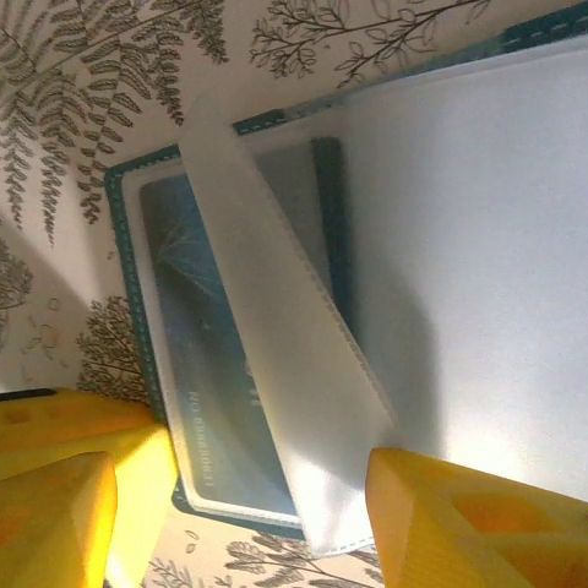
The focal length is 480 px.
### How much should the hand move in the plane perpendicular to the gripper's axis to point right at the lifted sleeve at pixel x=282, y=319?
Right: 0.9 centimetres, up: 2.1 centimetres

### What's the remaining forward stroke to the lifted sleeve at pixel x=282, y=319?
~2.5 centimetres

